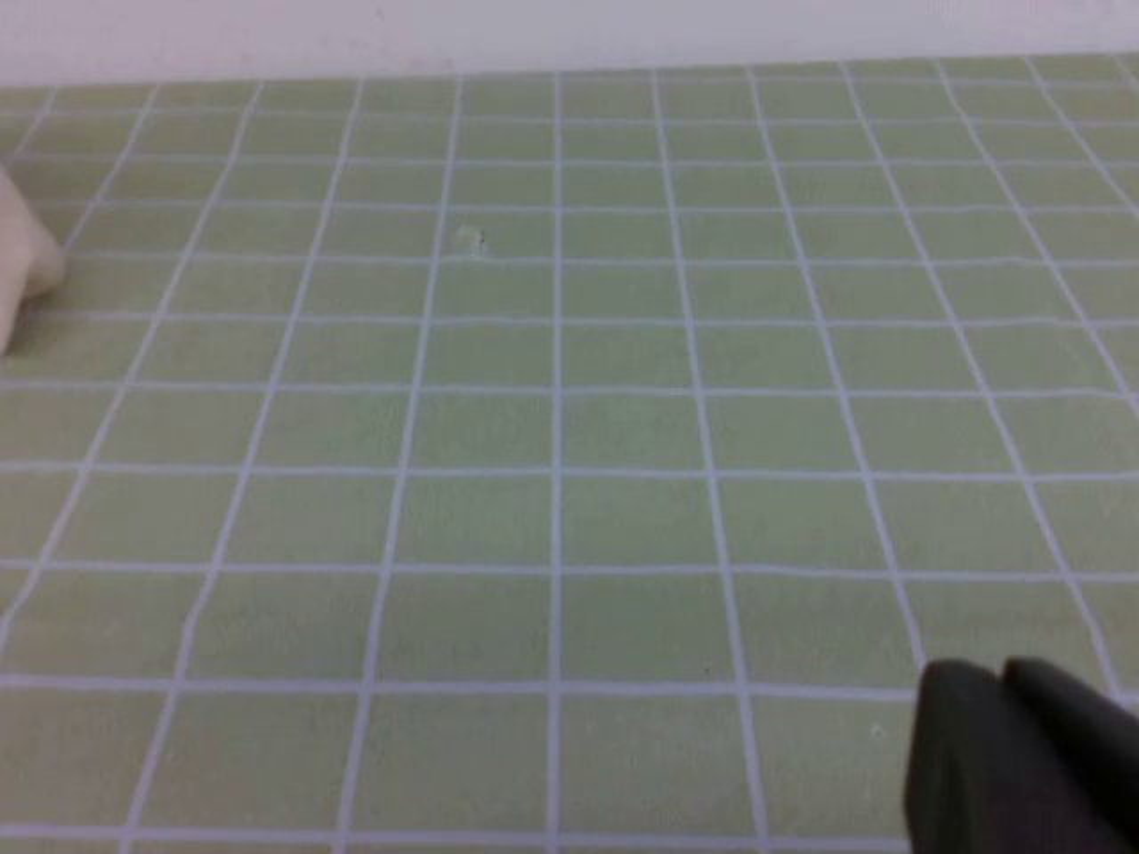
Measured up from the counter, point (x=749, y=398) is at 0.0 centimetres.
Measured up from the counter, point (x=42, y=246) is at 1.9 centimetres.
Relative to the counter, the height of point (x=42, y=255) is 1.7 centimetres.
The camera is 23.5 centimetres above the counter.
